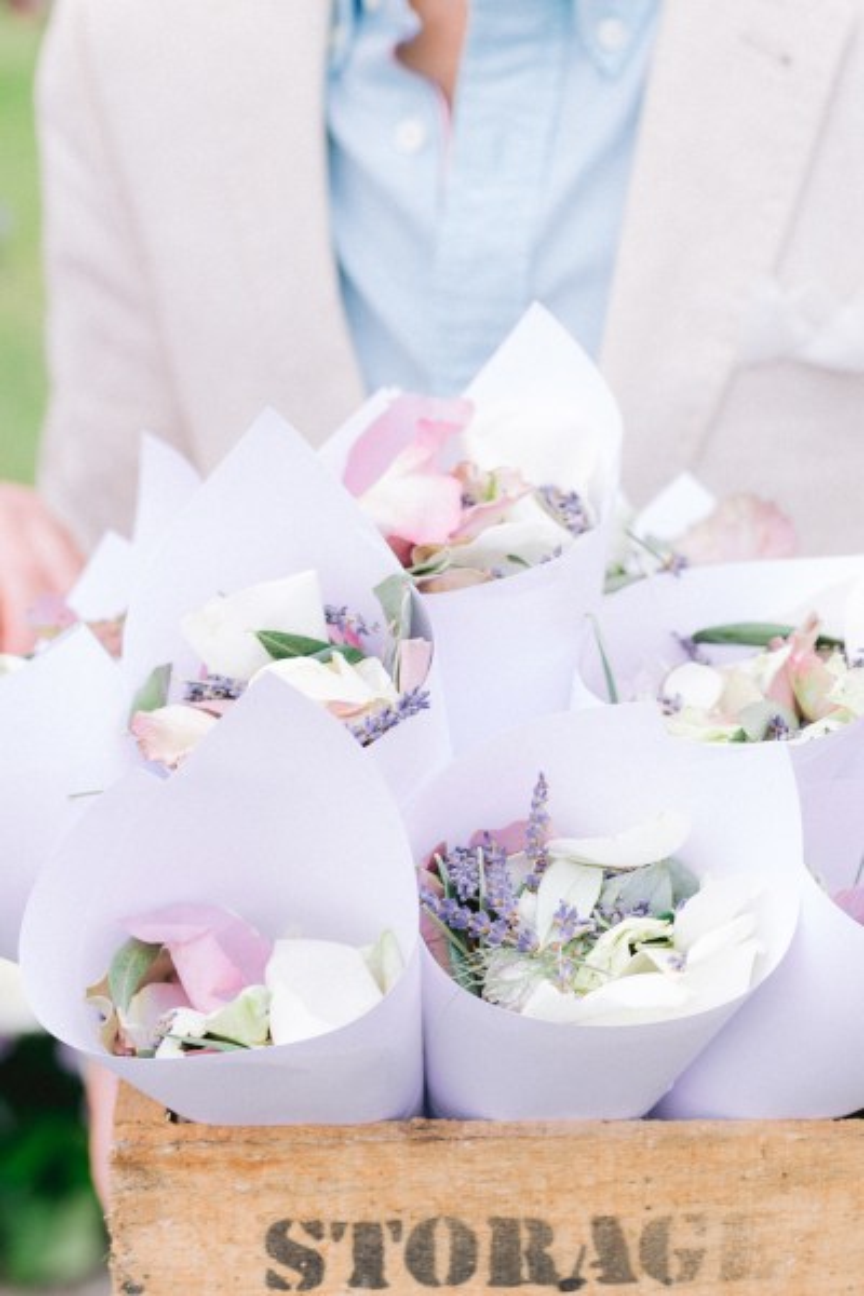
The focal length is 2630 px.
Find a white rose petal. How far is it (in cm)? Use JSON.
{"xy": [251, 616], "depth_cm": 76.0}
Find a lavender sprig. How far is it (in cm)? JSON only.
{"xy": [536, 832], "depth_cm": 72.2}
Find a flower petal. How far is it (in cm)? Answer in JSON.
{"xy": [206, 951], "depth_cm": 71.1}
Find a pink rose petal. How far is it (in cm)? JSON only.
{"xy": [400, 435], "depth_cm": 83.9}
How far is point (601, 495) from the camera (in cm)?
82.8
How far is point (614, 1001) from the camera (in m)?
0.693
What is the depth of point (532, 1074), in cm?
71.0
